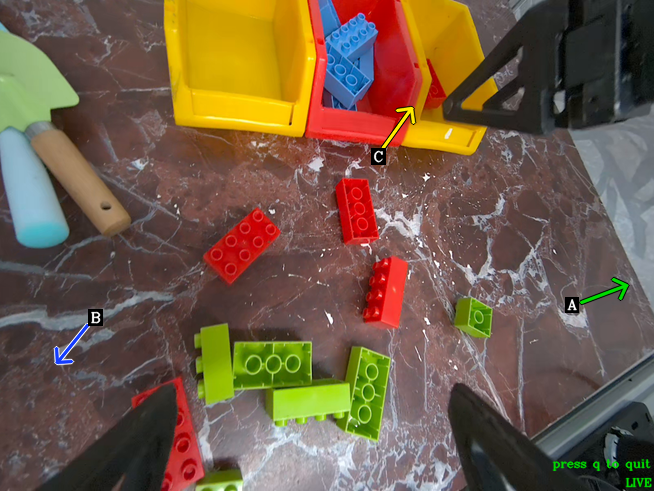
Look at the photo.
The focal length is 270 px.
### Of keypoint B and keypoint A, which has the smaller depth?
Keypoint B.

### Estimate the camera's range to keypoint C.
0.309 metres.

